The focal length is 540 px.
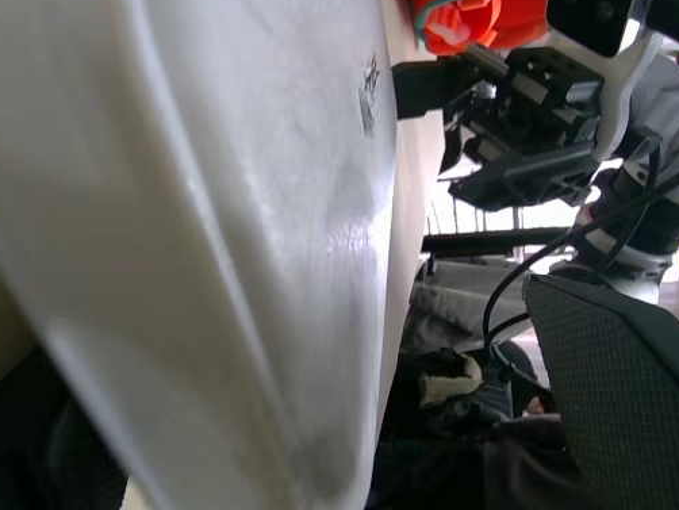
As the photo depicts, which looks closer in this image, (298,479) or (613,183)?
(298,479)

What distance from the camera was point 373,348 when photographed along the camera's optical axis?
0.119m

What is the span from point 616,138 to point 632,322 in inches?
7.87

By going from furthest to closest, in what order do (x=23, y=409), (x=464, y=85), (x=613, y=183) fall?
(x=613, y=183) → (x=464, y=85) → (x=23, y=409)

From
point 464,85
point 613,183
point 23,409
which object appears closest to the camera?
point 23,409

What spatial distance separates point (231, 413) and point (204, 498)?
0.016 metres

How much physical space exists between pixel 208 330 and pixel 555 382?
0.062 meters

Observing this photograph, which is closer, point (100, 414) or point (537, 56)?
point (100, 414)

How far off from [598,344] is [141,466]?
66 mm

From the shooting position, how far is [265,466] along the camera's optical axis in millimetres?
69

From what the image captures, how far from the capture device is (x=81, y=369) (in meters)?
0.063

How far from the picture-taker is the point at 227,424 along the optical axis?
0.066 metres

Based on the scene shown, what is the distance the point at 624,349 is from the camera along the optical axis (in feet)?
0.238

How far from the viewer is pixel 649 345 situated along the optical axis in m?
0.069

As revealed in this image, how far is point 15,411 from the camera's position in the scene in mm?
60

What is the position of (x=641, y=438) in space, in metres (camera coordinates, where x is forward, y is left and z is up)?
(0.070, -0.038, -0.023)

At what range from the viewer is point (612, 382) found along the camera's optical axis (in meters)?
0.075

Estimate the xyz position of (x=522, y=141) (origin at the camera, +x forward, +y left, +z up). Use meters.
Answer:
(0.234, -0.079, 0.049)

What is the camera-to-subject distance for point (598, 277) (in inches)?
15.15

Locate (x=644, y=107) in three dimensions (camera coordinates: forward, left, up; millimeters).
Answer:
(285, -159, 77)

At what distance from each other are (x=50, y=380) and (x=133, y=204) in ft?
0.084

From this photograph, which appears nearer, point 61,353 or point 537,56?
point 61,353
